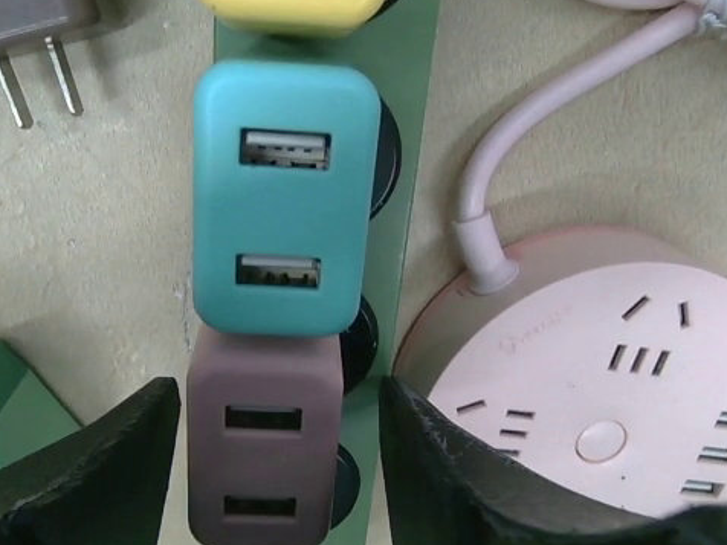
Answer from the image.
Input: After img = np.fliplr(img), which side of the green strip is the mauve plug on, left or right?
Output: right
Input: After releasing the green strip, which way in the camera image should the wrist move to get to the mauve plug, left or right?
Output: left
